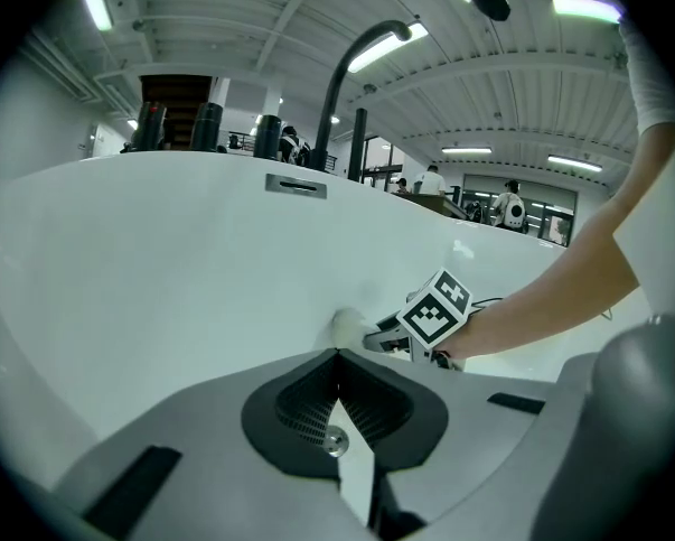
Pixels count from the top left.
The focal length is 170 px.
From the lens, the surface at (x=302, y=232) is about 28.8 cm away.
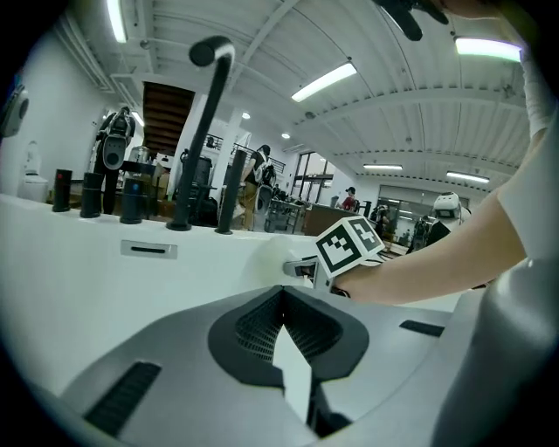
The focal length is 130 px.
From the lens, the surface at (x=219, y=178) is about 239.7 cm away.
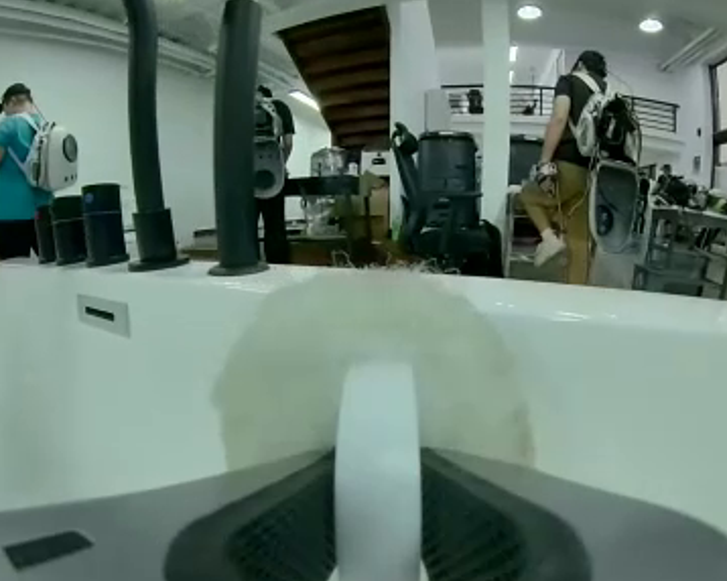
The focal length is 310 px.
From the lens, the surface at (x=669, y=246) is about 176.1 cm away.
